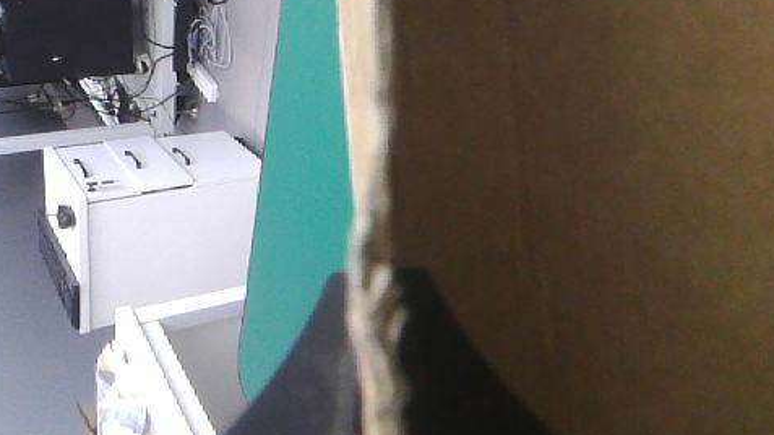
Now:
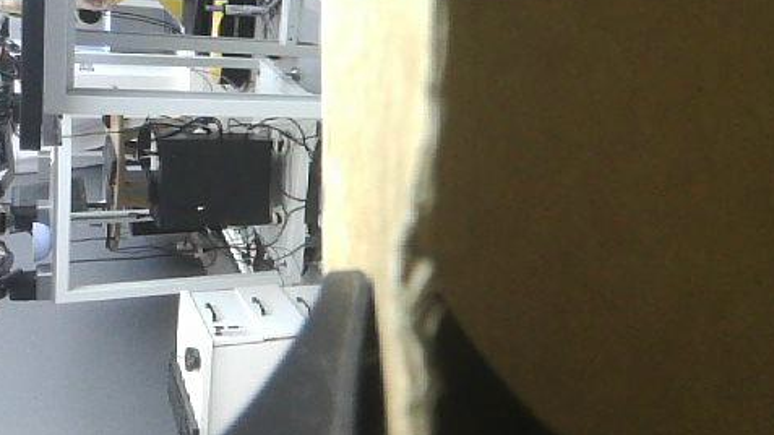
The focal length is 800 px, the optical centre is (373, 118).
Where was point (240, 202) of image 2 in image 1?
[99, 50]
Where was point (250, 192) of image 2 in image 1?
[109, 40]
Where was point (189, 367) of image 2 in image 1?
[62, 225]
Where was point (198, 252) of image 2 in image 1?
[57, 105]
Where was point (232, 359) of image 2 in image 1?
[110, 215]
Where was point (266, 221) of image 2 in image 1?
[131, 70]
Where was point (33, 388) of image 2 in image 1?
out of view
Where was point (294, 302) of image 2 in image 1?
[170, 153]
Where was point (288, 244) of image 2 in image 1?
[157, 94]
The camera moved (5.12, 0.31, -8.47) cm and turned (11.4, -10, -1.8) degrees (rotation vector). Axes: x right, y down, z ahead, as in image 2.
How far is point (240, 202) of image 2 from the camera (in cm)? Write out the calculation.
In image 1: (99, 50)
Lens distortion: small
Corrected for the turn = (99, 50) rotated by (-11.4, 10, 1.8) degrees = (247, 203)
Parallax in x = 247 - 240 = 7 px, too small to triangulate
Depth by eye ≈ 358.8 cm
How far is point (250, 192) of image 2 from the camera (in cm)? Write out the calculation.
In image 1: (109, 40)
Lens distortion: small
Corrected for the turn = (109, 40) rotated by (-11.4, 10, 1.8) degrees = (257, 194)
Parallax in x = 257 - 250 = 7 px, too small to triangulate
Depth by eye ≈ 359.5 cm
